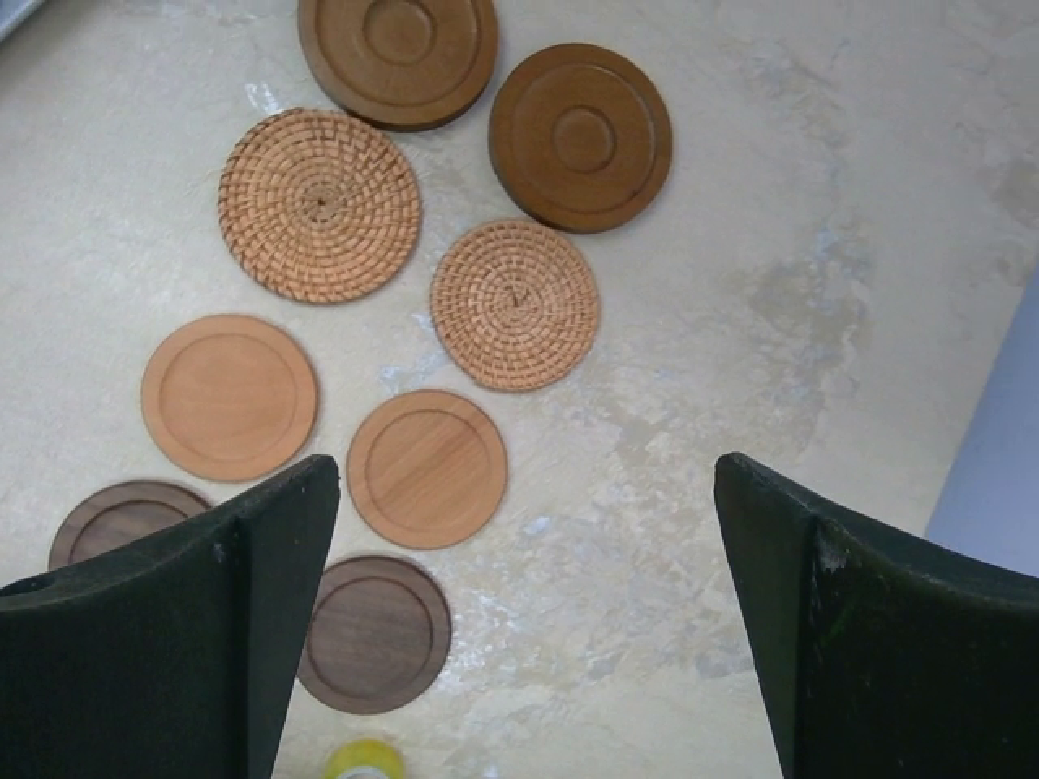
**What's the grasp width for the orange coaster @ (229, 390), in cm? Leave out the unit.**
8.9

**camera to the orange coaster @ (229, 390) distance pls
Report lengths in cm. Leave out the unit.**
34.3

